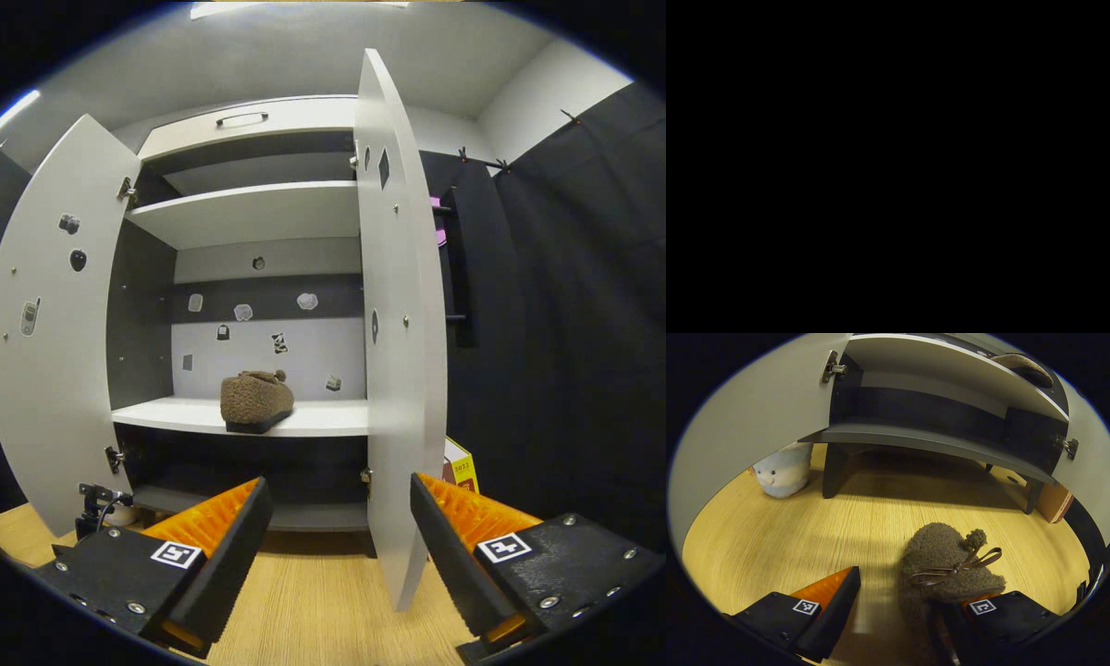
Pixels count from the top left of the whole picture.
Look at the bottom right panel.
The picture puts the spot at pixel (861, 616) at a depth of 11 centimetres.
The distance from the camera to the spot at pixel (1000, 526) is 24 centimetres.
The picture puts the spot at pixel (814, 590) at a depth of 8 centimetres.
